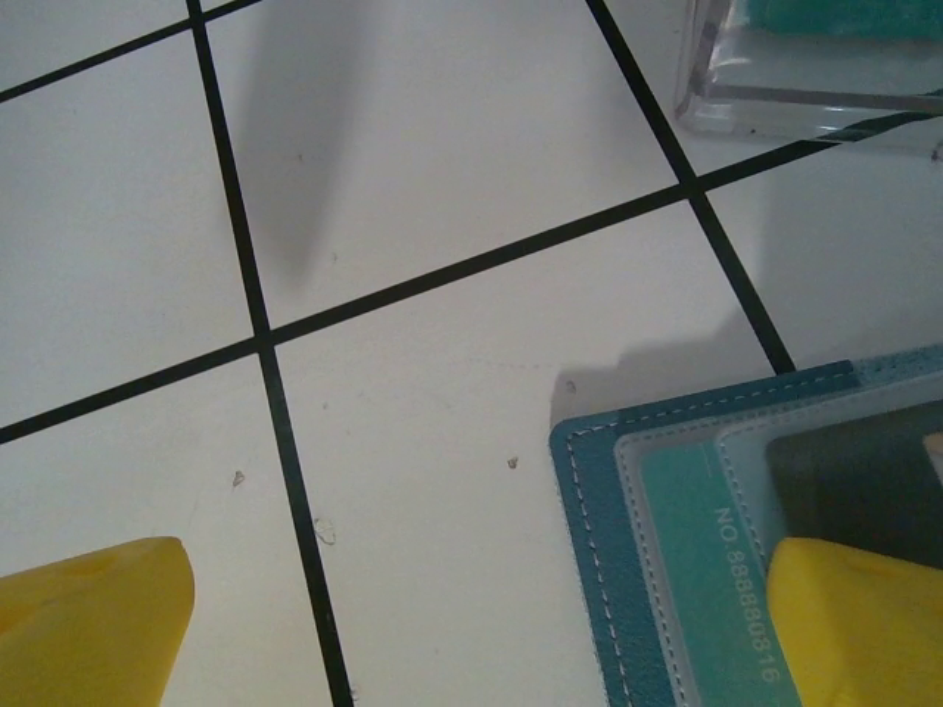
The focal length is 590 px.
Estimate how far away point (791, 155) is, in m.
0.124
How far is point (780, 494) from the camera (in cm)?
10.1
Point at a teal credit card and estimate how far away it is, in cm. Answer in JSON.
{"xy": [702, 545], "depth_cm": 10.1}
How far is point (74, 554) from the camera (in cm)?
12.4
